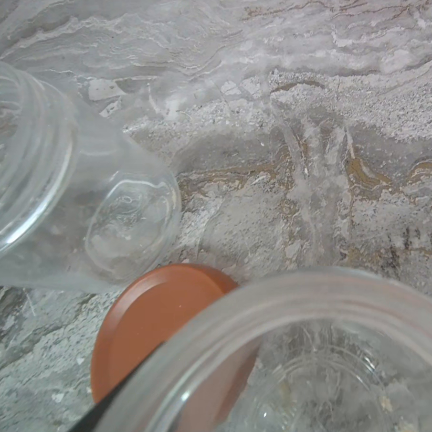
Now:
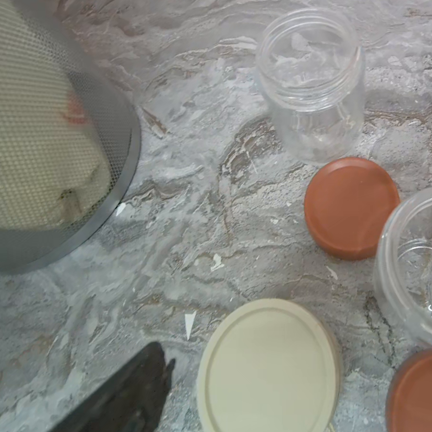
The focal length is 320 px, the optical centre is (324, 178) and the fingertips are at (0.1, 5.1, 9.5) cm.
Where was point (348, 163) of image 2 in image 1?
[156, 280]
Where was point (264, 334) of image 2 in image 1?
out of view
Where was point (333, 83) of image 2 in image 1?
out of view
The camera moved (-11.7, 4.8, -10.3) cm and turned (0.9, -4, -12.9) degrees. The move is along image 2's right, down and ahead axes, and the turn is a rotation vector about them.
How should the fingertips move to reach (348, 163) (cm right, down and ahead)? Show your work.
Same point in image 1: (156, 280)
Lens distortion: small
With the camera's turn undone = (156, 280) rotated by (-0.9, 4, 12.9) degrees = (165, 245)
Disparity in x = 165 - 348 = -183 px
Pixels from centre = 165 - 324 = -159 px
Depth = (focal length · move right - pixels from centre · move ahead) / disparity = (320 · (-11.7) - (-159) · (-10.3)) / (-183) = (-3744 - 1637.7) / (-183) = -5381.7 / (-183) = 29.4 cm
Right of the camera = (x - centre x) · depth / focal length = (348 - 324) · 29.4 / 320 = 2.2 cm
Down from the camera = (y - centre y) · depth / focal length = (163 - 178) · 29.4 / 320 = -1.4 cm
From the fingertips = (right, down, depth) - fingertips = (2.2, -1.4, 29.4) - (0.1, 5.1, 9.5) = (2.1, -6.5, 19.9) cm
Between the fingers? no
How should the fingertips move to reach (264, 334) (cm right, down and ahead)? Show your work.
Same point in image 1: out of view, so can't triangulate
Depth ≈ 19.0 cm
Right of the camera ≈ -3.6 cm
Down from the camera ≈ 8.7 cm
From the fingertips = (right, down, depth) - fingertips = (-3.6, 8.7, 19.0) - (0.1, 5.1, 9.5) = (-3.7, 3.6, 9.5) cm
Between the fingers? no
